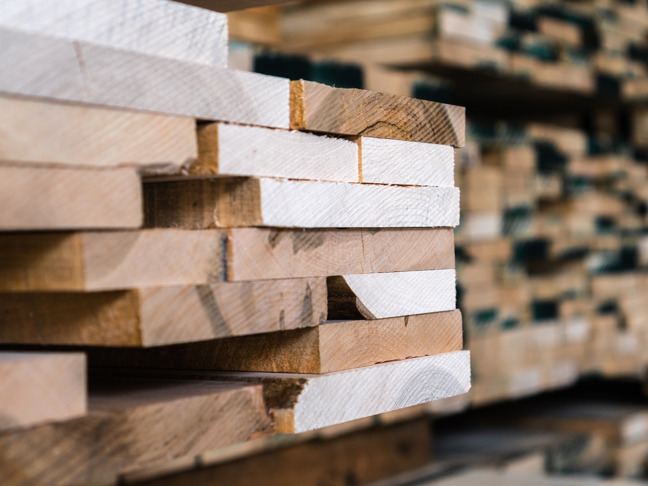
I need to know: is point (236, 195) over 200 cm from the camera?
No
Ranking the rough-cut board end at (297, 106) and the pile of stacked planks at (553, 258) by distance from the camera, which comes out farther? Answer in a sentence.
As for the rough-cut board end at (297, 106) and the pile of stacked planks at (553, 258), the farther away is the pile of stacked planks.
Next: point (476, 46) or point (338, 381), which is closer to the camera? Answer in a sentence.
Of the two, point (476, 46) and point (338, 381), the one nearest the camera is point (338, 381).
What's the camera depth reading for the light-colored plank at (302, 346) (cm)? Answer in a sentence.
The light-colored plank at (302, 346) lies at roughly 81.2 cm from the camera.
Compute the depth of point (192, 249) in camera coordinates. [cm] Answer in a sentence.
From the lens, point (192, 249) is about 74.8 cm away.
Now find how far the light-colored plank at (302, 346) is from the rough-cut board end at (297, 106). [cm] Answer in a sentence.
The estimated distance from the light-colored plank at (302, 346) to the rough-cut board end at (297, 106) is 13.0 cm.
